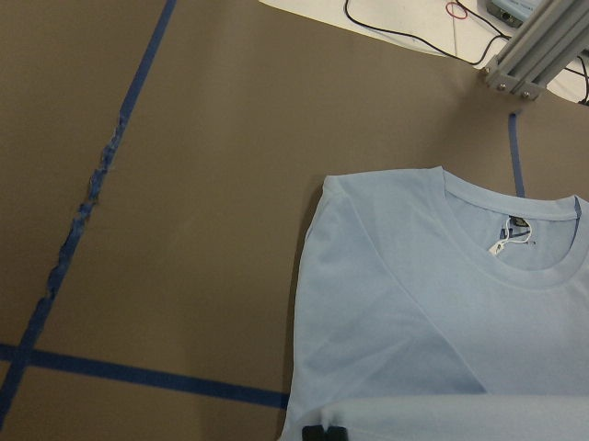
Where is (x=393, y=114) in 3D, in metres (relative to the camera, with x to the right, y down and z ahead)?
(0.105, -0.116, 0.457)

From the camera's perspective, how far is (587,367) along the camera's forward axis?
1.228 ft

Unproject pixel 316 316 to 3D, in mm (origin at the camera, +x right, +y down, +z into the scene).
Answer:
(16, 73, 334)

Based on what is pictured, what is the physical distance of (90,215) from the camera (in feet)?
1.079

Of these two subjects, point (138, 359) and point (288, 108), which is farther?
point (288, 108)

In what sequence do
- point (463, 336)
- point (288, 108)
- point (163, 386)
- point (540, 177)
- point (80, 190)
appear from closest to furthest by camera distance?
1. point (163, 386)
2. point (80, 190)
3. point (463, 336)
4. point (288, 108)
5. point (540, 177)

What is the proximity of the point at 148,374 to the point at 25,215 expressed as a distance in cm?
15.1

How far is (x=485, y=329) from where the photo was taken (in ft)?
1.200

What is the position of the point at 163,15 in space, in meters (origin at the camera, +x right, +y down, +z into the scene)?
(-0.135, -0.214, 0.440)

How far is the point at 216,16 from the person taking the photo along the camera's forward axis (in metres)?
0.457

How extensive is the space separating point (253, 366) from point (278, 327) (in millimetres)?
34

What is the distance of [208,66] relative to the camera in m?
0.424

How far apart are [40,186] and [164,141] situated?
10.3 cm

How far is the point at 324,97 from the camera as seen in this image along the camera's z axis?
44.3cm

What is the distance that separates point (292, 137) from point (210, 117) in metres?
0.079

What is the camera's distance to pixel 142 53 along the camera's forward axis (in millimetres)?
411

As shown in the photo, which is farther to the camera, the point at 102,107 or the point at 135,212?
the point at 102,107

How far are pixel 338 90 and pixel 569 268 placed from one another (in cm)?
29.2

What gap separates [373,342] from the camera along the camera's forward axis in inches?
13.20

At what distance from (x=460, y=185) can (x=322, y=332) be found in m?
0.218

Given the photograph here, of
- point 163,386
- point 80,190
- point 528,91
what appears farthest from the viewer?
point 528,91

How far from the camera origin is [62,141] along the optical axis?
13.81 inches
